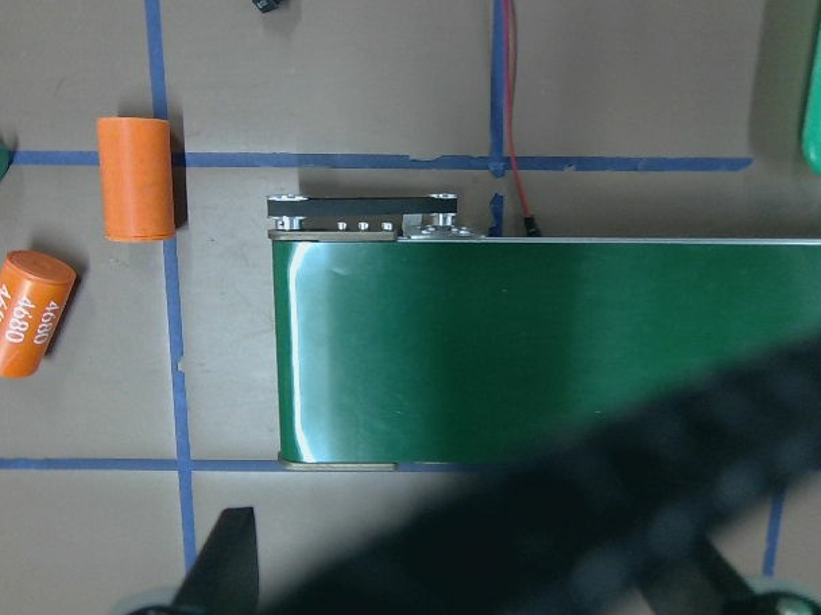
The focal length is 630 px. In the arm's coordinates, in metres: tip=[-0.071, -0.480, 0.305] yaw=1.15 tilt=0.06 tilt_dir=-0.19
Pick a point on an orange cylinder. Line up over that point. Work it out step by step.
Orange cylinder: at (34, 283)
Going straight down, the gripper lands at: (409, 317)
Gap right in the picture ≈ -0.255 m
Gap up in the picture ≈ 0.025 m
Picture right, in the arm's axes = (cos(yaw), sin(yaw)) = (cos(1.15), sin(1.15)) = (0.408, 0.913)
Picture up, in the arm's axes = (-sin(yaw), cos(yaw)) = (-0.913, 0.408)
Move = gap right × picture right + gap up × picture up = -0.255 × (0.408, 0.913) + 0.025 × (-0.913, 0.408) = (-0.127, -0.223) m
New position = tip + move = (-0.071, -0.480) + (-0.127, -0.223) = (-0.198, -0.703) m
Length of the move = √((-0.127)² + (-0.223)²) = 0.257 m
Lined up to begin with (within 0.02 m)? 0.257 ≥ 0.02, so no
